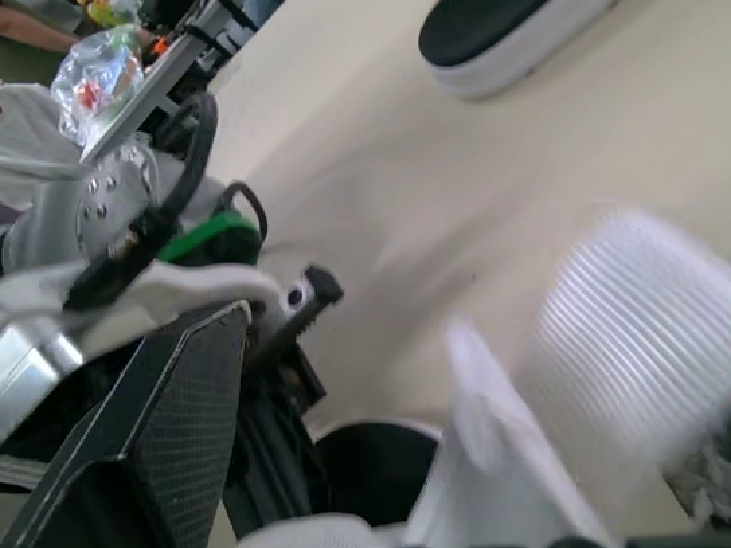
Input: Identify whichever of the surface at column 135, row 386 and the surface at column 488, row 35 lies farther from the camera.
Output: surface at column 488, row 35
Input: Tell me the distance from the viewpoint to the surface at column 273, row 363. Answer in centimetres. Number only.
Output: 17.4
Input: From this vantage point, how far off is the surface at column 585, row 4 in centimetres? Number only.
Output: 21.5
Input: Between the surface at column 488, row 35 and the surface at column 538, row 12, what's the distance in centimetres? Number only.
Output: 2.3
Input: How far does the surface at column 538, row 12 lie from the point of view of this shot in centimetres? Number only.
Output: 21.9
